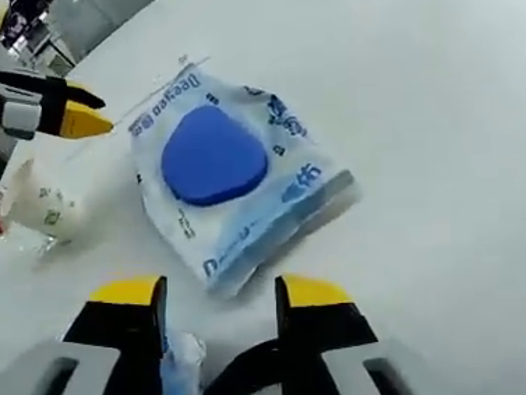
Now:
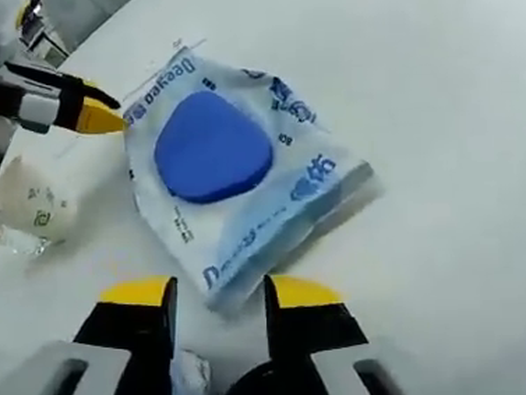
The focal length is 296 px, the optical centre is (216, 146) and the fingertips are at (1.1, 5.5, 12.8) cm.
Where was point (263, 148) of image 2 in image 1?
[259, 158]
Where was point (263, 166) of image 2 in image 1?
[258, 174]
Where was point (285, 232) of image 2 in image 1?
[274, 229]
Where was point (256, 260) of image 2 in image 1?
[249, 253]
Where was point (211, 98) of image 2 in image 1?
[214, 112]
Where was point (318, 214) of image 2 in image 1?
[304, 214]
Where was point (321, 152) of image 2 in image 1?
[310, 162]
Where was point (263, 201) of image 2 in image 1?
[257, 203]
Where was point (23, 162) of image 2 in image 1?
[34, 164]
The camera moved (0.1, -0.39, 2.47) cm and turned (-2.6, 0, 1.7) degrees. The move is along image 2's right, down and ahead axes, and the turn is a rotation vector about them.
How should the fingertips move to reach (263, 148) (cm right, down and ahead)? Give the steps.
In image 1: (259, 158)
Lens distortion: small
Without the rotation = (259, 158) rotated by (2.6, 0, -1.7) degrees = (259, 143)
Disparity in y = 143 − 148 = -5 px, too small to triangulate
Estimated depth ≈ 18.0 cm
Right of the camera = (x − centre x) × depth ÷ focal length = (263 − 216) × 18.0 ÷ 296 = 2.9 cm
Down from the camera = (y − centre y) × depth ÷ focal length = (148 − 146) × 18.0 ÷ 296 = 0.1 cm
From the fingertips = (right, down, depth) − fingertips = (2.9, 0.1, 18.0) − (1.1, 5.5, 12.8) = (1.8, -5.4, 5.2) cm
Between the fingers? no
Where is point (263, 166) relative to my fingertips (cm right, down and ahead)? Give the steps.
In image 1: (258, 174)
Lens distortion: small
Without the rotation = (258, 174) rotated by (2.6, 0, -1.7) degrees = (258, 159)
Disparity in y = 159 − 166 = -7 px, too small to triangulate
Estimated depth ≈ 17.4 cm
Right of the camera = (x − centre x) × depth ÷ focal length = (263 − 216) × 17.4 ÷ 296 = 2.8 cm
Down from the camera = (y − centre y) × depth ÷ focal length = (166 − 146) × 17.4 ÷ 296 = 1.2 cm
From the fingertips = (right, down, depth) − fingertips = (2.8, 1.2, 17.4) − (1.1, 5.5, 12.8) = (1.7, -4.3, 4.6) cm
Between the fingers? no
